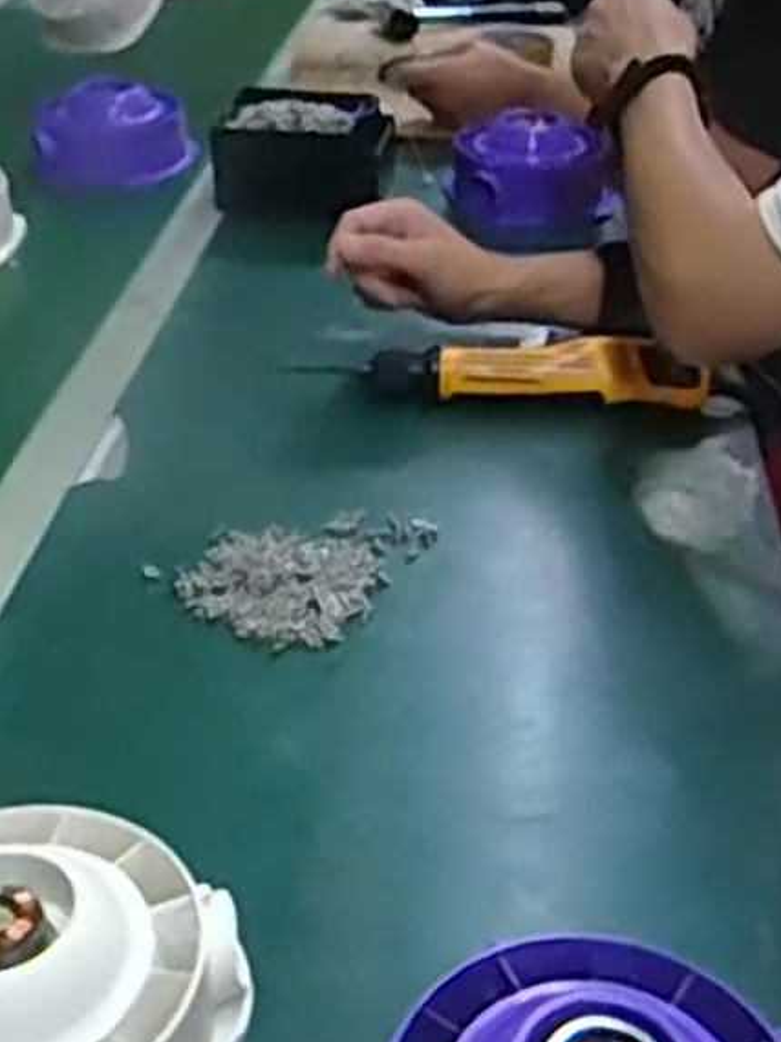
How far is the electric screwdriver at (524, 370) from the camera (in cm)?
85.8
